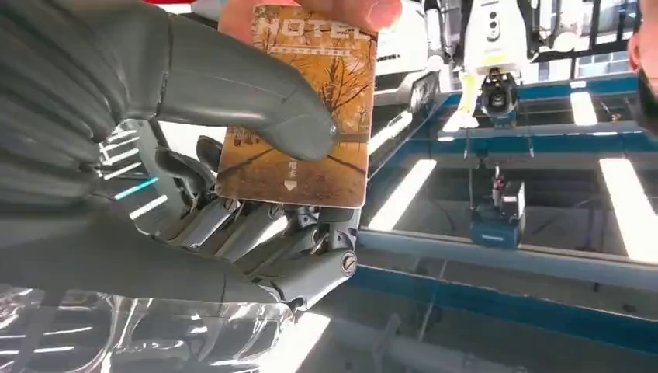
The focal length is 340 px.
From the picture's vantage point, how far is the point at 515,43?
158.9 centimetres

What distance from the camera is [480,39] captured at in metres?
1.663

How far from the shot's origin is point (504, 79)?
1.801 m

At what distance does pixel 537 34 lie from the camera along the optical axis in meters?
1.596

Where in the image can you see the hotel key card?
[330, 177]

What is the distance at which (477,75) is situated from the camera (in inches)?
70.17
